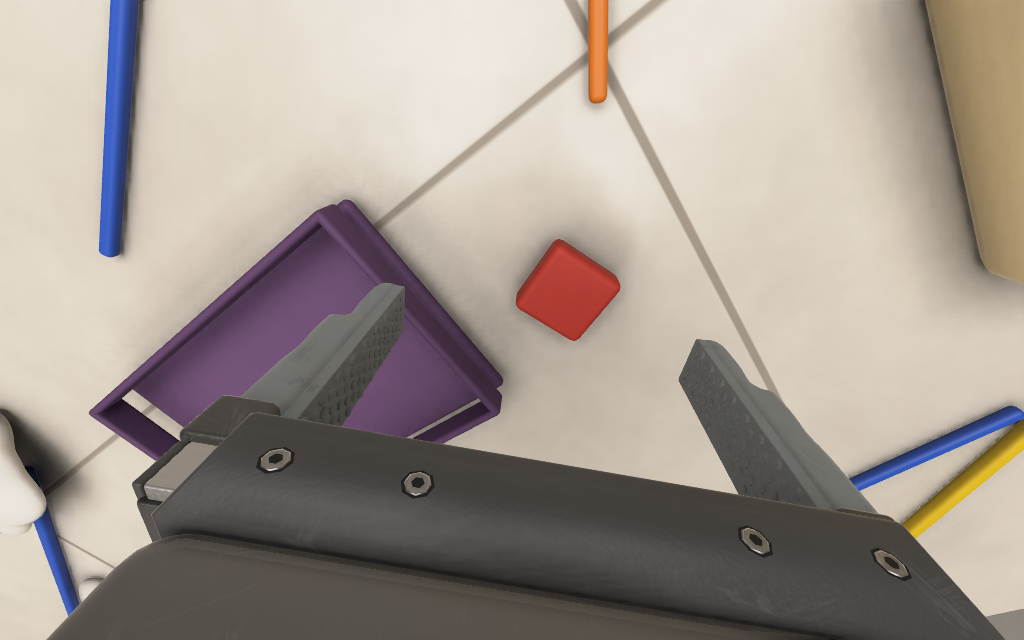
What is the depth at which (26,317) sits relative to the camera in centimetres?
25.6

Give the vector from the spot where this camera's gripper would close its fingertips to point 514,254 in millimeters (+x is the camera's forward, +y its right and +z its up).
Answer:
(63, -12, 42)

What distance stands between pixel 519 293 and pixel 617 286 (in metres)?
0.052

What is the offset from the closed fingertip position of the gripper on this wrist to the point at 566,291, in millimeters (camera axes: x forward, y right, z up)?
(51, 15, 20)

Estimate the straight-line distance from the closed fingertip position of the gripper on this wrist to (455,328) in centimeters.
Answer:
9.2

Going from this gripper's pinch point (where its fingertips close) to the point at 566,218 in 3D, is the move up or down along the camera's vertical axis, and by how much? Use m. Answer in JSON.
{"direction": "up", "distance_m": 0.058}

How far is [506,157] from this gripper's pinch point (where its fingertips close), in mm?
96

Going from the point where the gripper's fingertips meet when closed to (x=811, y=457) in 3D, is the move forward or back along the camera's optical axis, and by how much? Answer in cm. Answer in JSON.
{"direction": "back", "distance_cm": 5.6}

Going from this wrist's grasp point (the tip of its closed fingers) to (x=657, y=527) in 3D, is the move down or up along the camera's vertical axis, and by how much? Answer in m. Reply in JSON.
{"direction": "down", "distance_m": 0.025}

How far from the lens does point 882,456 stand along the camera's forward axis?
10.35 inches

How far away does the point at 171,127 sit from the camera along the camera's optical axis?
0.643 feet

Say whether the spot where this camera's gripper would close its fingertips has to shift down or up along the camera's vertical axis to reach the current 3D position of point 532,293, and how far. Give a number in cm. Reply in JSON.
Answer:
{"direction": "up", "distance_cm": 1.9}

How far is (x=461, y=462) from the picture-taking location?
6.2 cm

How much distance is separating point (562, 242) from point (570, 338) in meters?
0.053

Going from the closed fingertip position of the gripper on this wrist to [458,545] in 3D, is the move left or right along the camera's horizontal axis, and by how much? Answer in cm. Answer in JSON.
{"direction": "left", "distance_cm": 2.0}

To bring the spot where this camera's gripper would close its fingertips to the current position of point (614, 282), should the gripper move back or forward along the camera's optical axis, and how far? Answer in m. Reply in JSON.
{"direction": "forward", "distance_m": 0.049}

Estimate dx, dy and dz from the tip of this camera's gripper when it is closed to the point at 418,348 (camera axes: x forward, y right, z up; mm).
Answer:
(85, -70, -12)

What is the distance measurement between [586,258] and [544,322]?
0.133 feet

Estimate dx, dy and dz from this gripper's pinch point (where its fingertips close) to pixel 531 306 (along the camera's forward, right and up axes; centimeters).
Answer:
(5.7, -0.3, 1.3)

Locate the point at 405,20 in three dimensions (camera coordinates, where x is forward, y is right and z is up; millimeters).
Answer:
(170, -46, 130)
